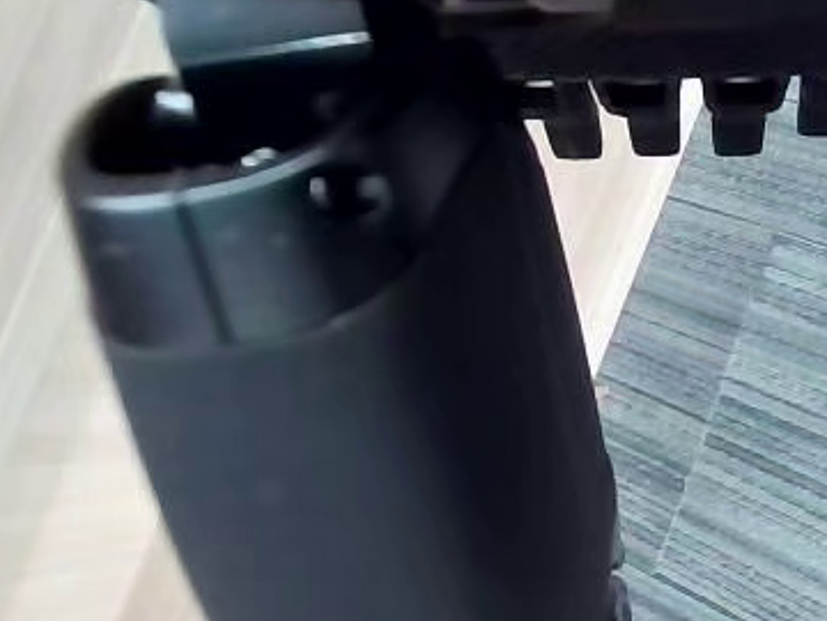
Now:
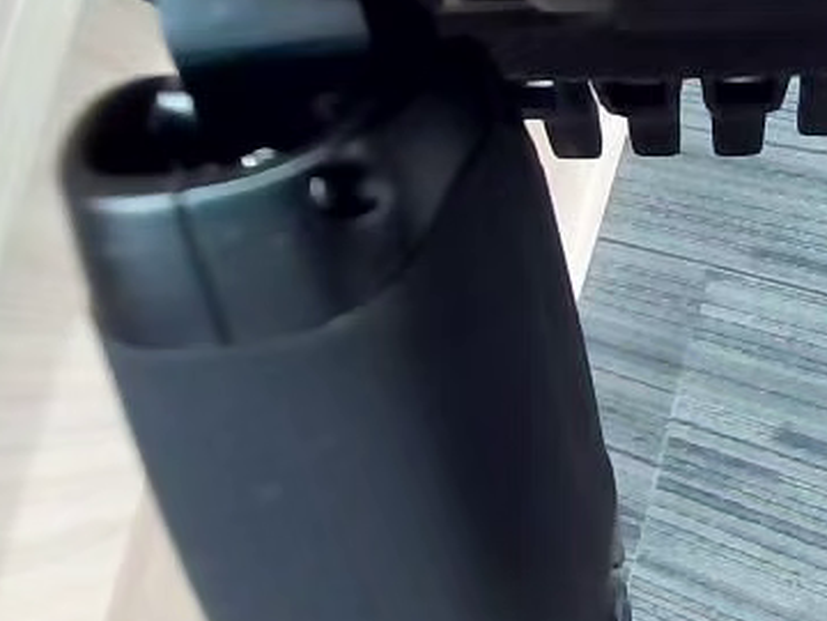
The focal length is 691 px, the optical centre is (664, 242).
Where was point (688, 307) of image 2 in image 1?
[751, 269]
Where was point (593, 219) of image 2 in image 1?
[663, 180]
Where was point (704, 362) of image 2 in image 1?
[762, 324]
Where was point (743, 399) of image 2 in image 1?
[798, 363]
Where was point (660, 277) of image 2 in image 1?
[726, 238]
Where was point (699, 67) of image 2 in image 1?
on the gripper
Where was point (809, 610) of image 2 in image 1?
out of view
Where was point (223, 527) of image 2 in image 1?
on the gripper
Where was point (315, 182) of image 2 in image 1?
on the gripper
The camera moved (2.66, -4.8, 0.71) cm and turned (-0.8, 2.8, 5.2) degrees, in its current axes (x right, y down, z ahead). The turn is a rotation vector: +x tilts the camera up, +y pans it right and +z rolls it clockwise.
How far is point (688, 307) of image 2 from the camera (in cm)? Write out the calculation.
In image 1: (751, 269)
Lens distortion: small
Without the rotation = (751, 269) rotated by (0.8, -2.8, -5.2) degrees = (719, 253)
Shift in y = 253 - 307 = -54 px
Pixels from centre = 253 - 242 = 11 px
Depth = (focal length * move down - pixels from centre * move ahead) / shift = (691 * (-4.8) - 11 * 0.71) / (-54) = (-3316.8 - 7.81) / (-54) = -3324.61 / (-54) = 61.6 cm
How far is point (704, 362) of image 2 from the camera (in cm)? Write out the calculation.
In image 1: (762, 324)
Lens distortion: small
Without the rotation = (762, 324) rotated by (0.8, -2.8, -5.2) degrees = (734, 306)
Shift in y = 306 - 362 = -56 px
Pixels from centre = 306 - 242 = 64 px
Depth = (focal length * move down - pixels from centre * move ahead) / shift = (691 * (-4.8) - 64 * 0.71) / (-56) = (-3316.8 - 45.44) / (-56) = -3362.24 / (-56) = 60.0 cm
